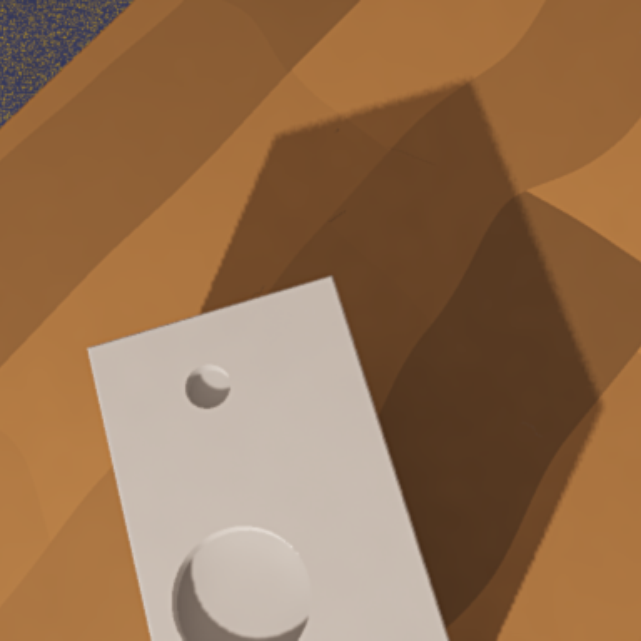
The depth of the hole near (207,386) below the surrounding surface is 0.5 centimetres.
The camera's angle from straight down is 20 degrees.
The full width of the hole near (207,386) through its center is 1.1 centimetres.
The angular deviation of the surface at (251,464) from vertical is 90 degrees.
